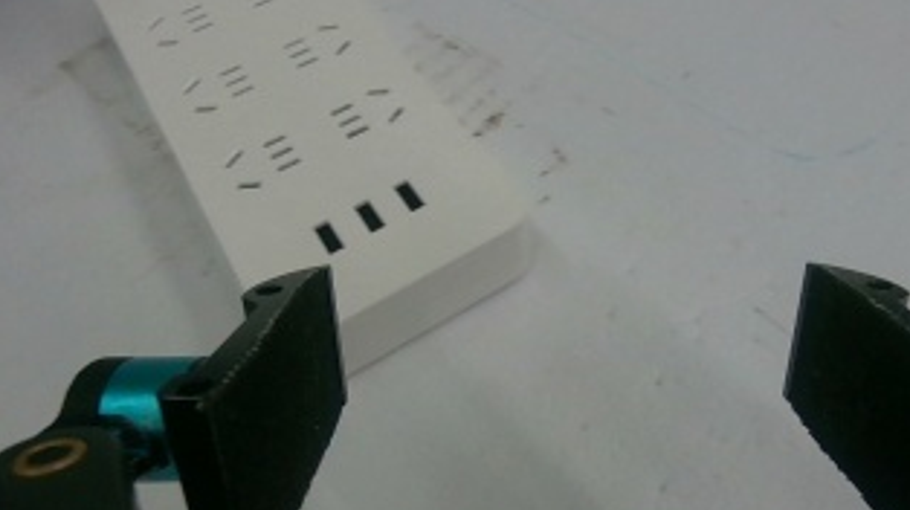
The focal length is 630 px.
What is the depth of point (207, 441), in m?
0.073
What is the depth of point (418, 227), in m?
0.190
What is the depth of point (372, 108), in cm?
21.4
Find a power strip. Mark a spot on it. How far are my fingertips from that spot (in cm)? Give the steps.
Where the fingertips would meet: at (564, 386), depth ≈ 11.2 cm
Power strip: at (343, 178), depth ≈ 20.0 cm
Forward = object depth − fingertip depth = 20.0 − 11.2 = 8.8 cm
Right of the fingertips ≈ -6.3 cm
Down from the fingertips ≈ -6.0 cm
Total distance = √(forward² + right² + down²) = √(8.8² + (-6.3)² + (-6.0)²) = 12.4 cm
